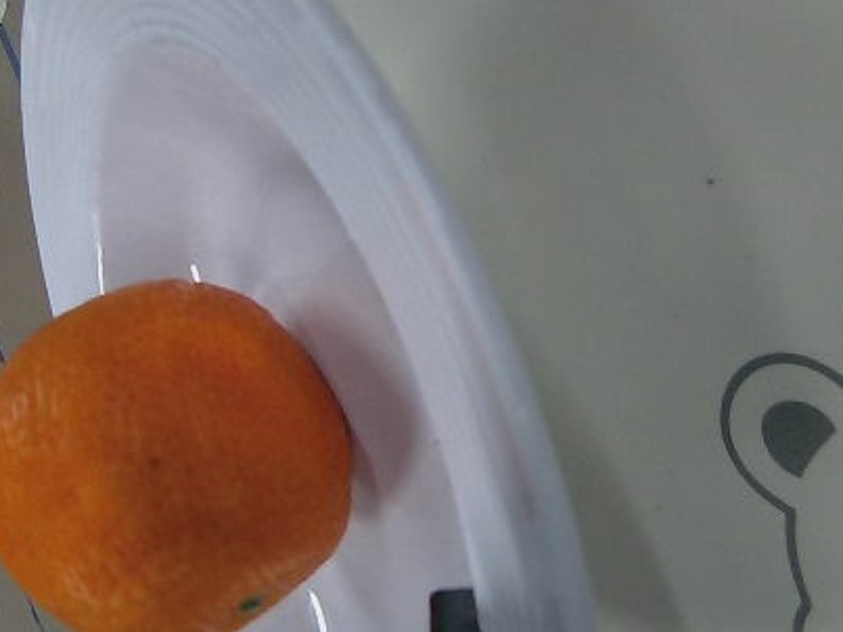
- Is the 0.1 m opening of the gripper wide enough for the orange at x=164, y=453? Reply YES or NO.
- YES
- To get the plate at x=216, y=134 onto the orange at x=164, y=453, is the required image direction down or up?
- down
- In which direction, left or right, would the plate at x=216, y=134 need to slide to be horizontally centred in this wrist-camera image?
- right
